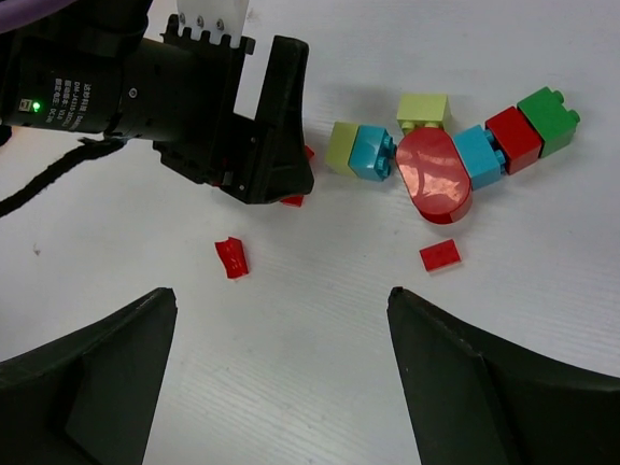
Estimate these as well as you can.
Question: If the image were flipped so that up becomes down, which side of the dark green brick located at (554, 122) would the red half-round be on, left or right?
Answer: left

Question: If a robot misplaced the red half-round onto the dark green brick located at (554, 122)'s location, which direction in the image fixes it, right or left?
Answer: left

